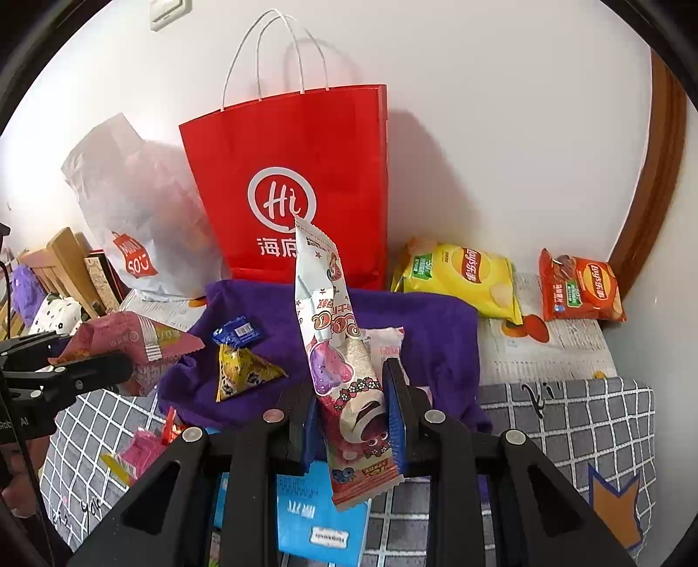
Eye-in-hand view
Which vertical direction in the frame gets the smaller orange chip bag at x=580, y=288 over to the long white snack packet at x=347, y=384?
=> down
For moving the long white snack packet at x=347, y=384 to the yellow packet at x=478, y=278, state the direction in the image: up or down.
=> up
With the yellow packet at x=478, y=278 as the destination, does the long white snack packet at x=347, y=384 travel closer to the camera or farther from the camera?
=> farther
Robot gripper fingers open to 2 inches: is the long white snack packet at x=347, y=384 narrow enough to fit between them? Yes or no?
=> yes
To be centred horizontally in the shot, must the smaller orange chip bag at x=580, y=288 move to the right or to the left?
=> left
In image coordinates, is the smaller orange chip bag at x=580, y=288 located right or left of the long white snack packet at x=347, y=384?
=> right
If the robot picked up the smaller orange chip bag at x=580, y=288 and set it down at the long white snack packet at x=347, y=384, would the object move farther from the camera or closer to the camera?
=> closer
